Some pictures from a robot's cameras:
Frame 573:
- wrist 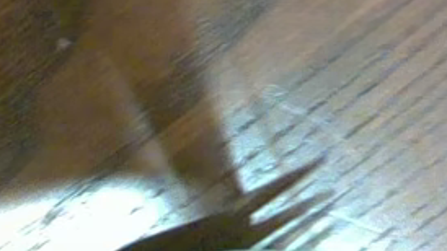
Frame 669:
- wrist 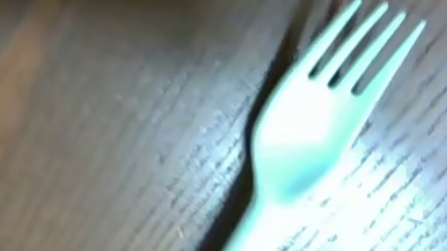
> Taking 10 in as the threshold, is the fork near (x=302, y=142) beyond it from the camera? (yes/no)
No.
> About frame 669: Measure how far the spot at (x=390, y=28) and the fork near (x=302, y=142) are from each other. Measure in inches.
1.4 in.
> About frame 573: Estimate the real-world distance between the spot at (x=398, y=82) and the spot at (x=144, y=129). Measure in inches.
1.7 in.
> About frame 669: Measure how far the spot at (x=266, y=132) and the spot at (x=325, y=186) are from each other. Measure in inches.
1.0 in.
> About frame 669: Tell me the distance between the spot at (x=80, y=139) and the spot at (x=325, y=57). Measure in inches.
2.7 in.
